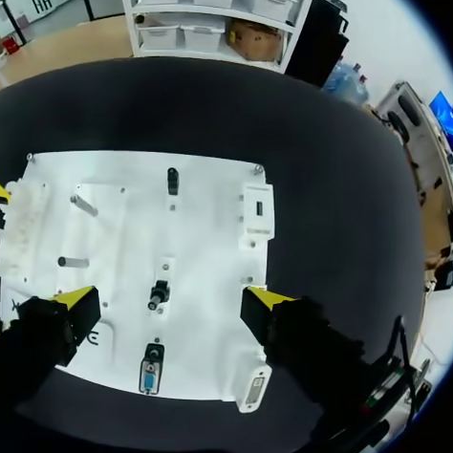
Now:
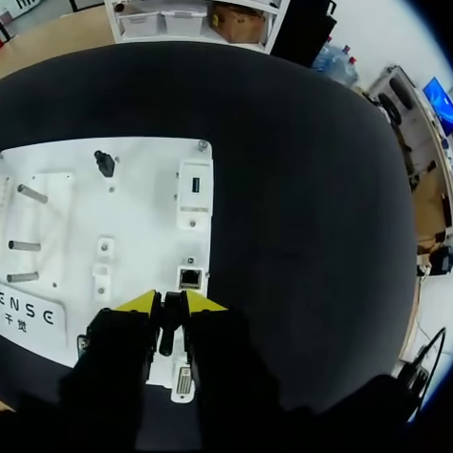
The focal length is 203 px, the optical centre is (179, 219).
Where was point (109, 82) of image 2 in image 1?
[155, 95]
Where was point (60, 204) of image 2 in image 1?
[113, 218]
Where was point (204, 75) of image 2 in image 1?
[249, 99]
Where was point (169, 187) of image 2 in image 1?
[229, 209]
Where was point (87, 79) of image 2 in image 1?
[130, 90]
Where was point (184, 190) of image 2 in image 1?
[250, 213]
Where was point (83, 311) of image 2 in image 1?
[136, 331]
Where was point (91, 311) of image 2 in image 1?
[146, 331]
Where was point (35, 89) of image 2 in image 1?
[71, 93]
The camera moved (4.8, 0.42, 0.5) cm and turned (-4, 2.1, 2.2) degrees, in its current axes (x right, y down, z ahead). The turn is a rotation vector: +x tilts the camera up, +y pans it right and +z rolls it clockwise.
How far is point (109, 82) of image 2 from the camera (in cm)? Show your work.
In image 1: (155, 95)
Lens distortion: too large to triangulate
Depth ≈ 21.6 cm
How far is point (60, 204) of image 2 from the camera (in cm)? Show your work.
In image 1: (113, 218)
Lens distortion: too large to triangulate
Depth ≈ 17.7 cm
